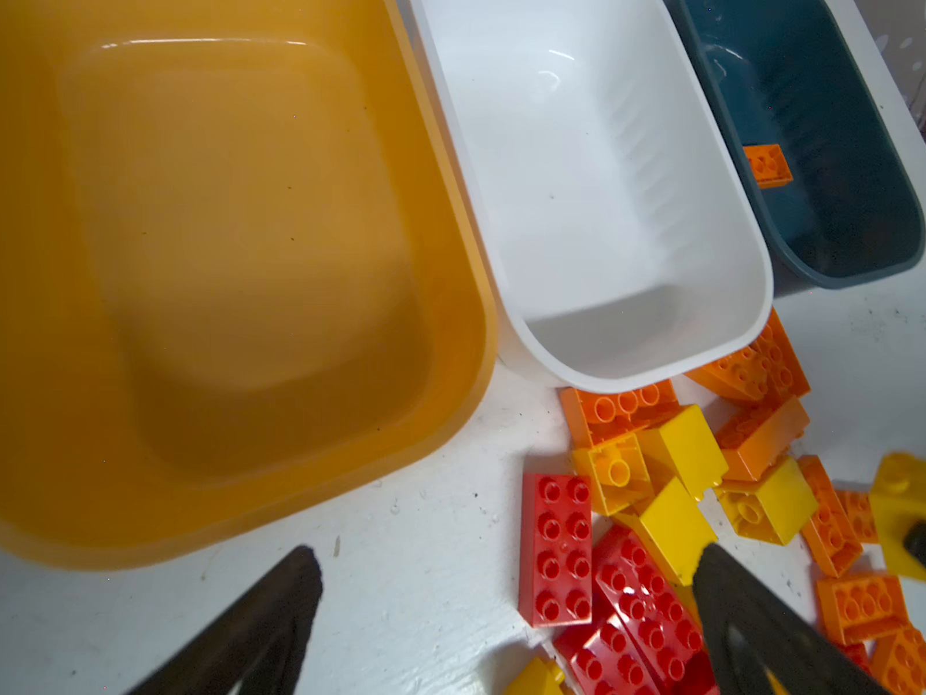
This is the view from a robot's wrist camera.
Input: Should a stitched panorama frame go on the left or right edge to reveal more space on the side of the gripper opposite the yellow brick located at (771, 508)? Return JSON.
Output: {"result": "left"}
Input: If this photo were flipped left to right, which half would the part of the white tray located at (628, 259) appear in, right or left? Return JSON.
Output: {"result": "left"}
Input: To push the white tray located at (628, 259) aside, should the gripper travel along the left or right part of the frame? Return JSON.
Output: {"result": "right"}
